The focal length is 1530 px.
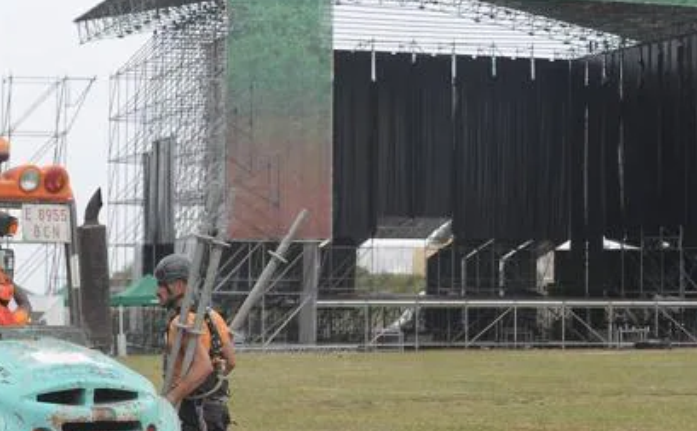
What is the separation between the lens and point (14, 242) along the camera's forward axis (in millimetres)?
9752

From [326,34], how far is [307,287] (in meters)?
8.91

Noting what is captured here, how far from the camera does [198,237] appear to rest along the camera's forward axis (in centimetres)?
852

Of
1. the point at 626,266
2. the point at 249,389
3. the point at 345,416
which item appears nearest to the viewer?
the point at 345,416

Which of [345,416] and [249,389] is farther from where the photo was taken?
[249,389]

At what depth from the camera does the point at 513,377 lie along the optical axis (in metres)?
34.6

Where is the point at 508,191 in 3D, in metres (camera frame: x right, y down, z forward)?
(6.65, -0.99, 63.75)

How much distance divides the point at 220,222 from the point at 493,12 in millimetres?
13430

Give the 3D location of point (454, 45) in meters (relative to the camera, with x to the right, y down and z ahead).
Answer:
(4.20, -6.78, 61.11)

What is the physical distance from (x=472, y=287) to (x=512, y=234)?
337 cm

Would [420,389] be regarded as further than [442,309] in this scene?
No

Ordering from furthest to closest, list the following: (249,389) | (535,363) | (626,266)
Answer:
(626,266) > (535,363) > (249,389)

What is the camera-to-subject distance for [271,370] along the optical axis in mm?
38372

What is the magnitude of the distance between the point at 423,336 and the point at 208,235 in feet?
170

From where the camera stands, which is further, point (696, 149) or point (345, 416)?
point (696, 149)

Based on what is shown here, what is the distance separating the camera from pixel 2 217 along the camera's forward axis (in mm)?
10039

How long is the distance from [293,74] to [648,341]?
17.6 m

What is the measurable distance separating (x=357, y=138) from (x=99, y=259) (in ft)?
169

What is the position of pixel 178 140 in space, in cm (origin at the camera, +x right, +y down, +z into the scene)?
(-623, -274, 5573)

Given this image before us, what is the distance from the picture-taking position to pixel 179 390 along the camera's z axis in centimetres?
915

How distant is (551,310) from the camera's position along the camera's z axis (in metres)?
61.7

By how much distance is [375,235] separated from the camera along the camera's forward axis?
62.2 m

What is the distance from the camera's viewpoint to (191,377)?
30.1 feet
